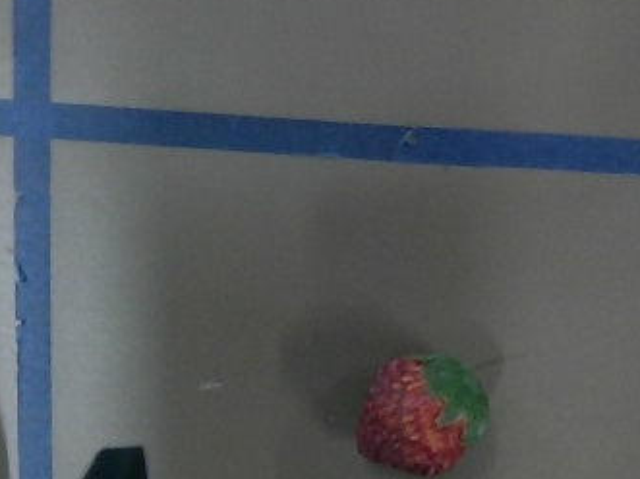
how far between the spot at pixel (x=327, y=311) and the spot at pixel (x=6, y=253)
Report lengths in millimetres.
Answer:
Approximately 89 mm.
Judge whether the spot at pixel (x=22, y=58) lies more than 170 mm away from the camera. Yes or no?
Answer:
Yes.
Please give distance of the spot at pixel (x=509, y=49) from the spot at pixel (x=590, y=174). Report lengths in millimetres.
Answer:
Approximately 40 mm.
